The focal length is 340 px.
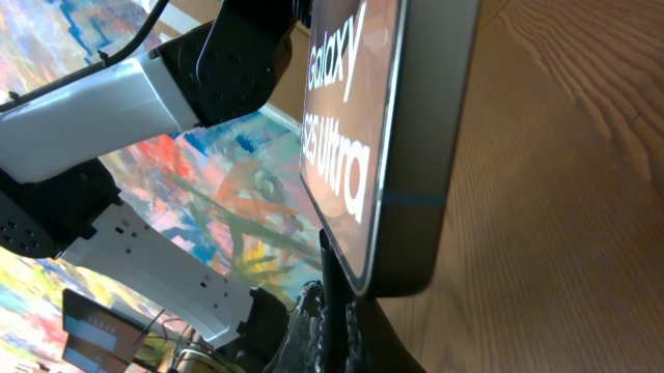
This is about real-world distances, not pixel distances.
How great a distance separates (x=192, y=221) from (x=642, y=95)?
1.25m

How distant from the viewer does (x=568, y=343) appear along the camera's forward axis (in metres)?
0.24

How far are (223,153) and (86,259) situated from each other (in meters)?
0.74

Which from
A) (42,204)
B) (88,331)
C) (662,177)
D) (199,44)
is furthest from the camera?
(88,331)

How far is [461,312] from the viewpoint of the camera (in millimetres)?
342

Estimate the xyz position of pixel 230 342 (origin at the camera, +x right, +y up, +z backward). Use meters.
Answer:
(-0.111, -0.179, -0.380)

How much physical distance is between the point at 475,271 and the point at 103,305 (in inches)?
69.32

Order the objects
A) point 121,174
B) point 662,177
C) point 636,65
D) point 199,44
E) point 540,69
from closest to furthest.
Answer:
point 199,44 → point 662,177 → point 636,65 → point 540,69 → point 121,174

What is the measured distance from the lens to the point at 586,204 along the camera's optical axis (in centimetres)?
28.6

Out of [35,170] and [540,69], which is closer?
[35,170]

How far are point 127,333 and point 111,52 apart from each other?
4.339 feet

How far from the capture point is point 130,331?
1.54 meters

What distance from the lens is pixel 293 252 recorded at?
4.138 feet

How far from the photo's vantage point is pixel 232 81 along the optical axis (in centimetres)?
20.1

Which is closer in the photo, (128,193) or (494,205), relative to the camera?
(494,205)

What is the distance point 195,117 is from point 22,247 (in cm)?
21.9

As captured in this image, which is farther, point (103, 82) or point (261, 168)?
point (261, 168)

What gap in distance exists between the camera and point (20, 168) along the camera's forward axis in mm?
261

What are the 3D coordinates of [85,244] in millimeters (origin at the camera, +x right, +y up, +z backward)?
(-225, -55, -309)

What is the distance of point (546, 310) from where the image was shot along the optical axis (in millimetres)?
268

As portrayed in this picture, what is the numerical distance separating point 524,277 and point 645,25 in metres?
0.28

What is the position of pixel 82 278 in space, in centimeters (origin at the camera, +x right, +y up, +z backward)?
(-119.9, -45.4, -162.3)

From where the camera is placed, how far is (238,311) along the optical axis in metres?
0.39
